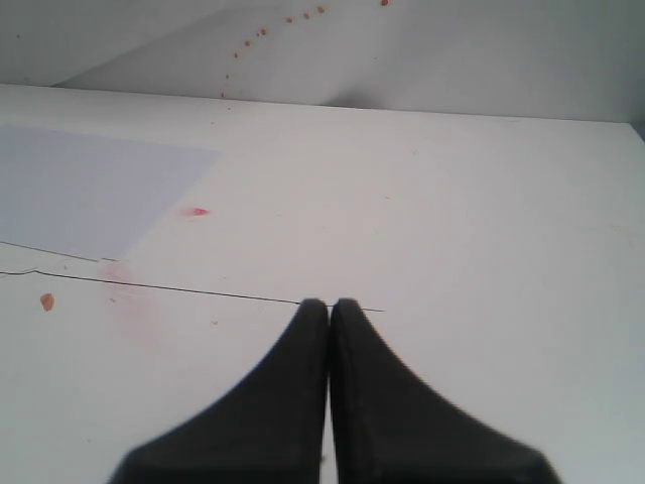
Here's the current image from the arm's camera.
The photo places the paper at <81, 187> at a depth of 0.525 meters.
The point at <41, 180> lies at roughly 0.533 meters from the camera.
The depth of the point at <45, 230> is 0.461 meters.
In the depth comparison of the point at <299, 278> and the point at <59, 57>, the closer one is the point at <299, 278>.
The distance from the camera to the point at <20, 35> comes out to 0.721 meters.
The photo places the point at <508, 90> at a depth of 0.671 meters.
